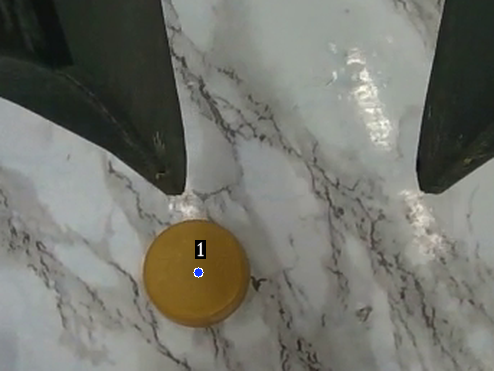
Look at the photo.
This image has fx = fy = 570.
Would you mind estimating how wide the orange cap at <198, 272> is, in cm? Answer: 3.9 centimeters
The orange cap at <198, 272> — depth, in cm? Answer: 21.1 centimeters
